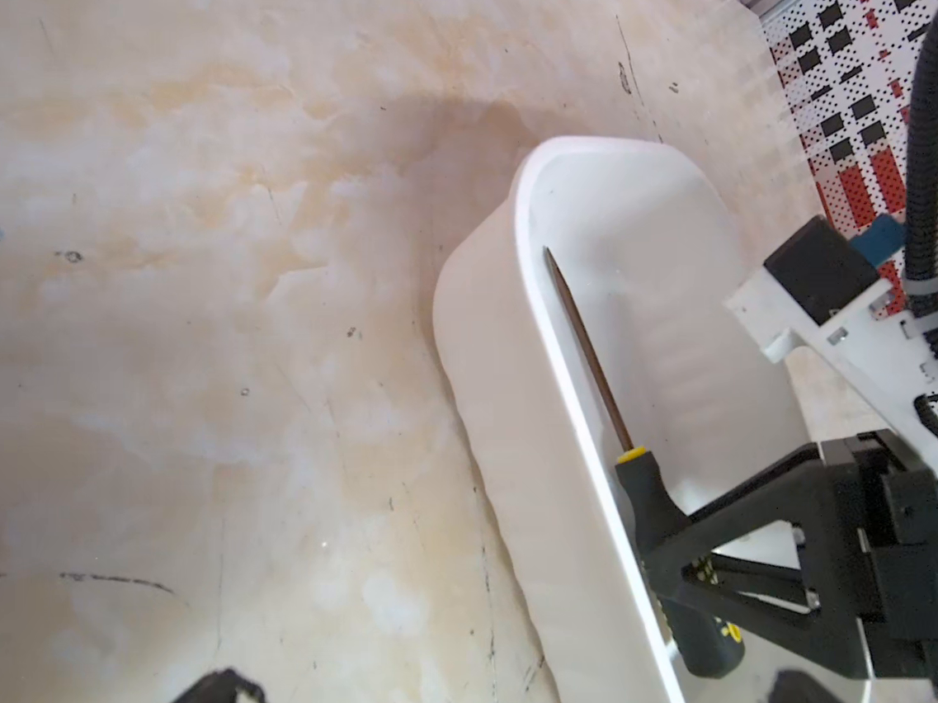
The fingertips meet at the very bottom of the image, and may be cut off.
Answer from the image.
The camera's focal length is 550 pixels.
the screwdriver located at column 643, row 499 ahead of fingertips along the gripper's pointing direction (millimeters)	128
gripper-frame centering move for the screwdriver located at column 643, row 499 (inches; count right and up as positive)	2.5, -2.3
